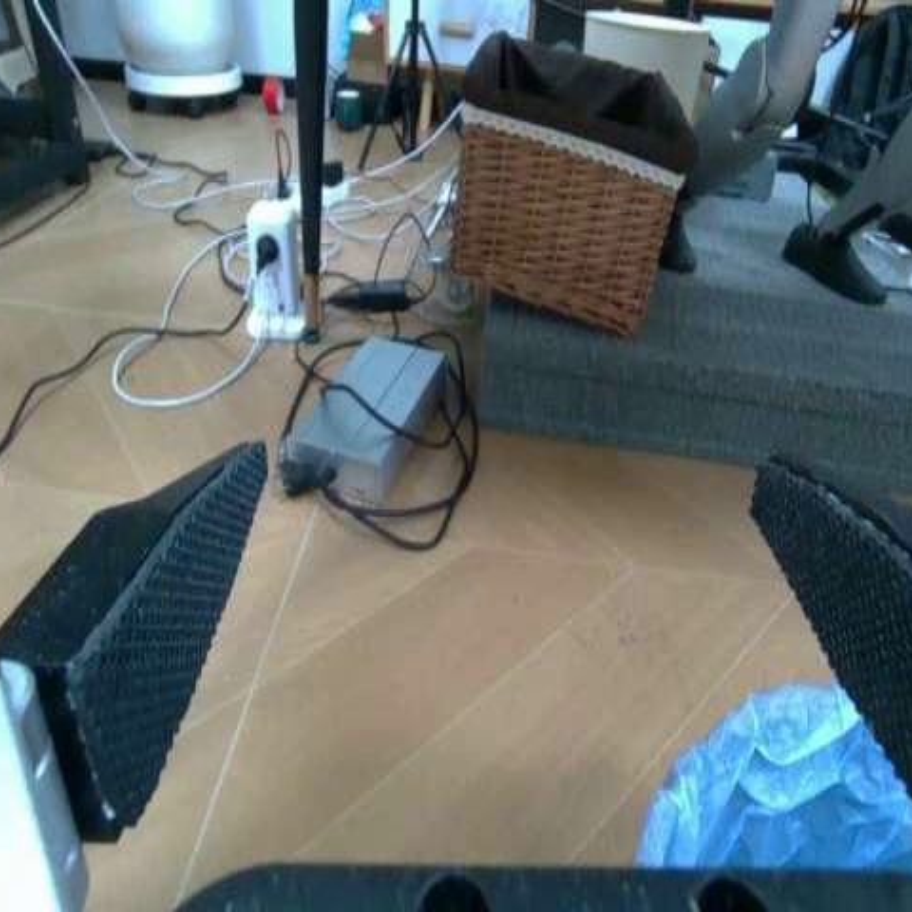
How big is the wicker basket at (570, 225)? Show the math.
Physical span: about 27.4 cm
Endpoints: (460, 192), (658, 253)
Span in the image = sqrt((658 - 460)^2 + (253 - 192)^2) = 207 px
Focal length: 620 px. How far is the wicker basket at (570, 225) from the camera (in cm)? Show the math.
Depth = focal length * physical span / span in the image = 620 * 27.4 / 207 = 82.1 cm
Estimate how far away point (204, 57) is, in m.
2.053
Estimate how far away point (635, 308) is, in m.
0.852
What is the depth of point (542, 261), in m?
0.846
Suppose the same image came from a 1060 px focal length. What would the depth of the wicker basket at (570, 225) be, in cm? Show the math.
Depth = focal length * physical span / span in the image = 1060 * 27.4 / 207 = 140.3 cm
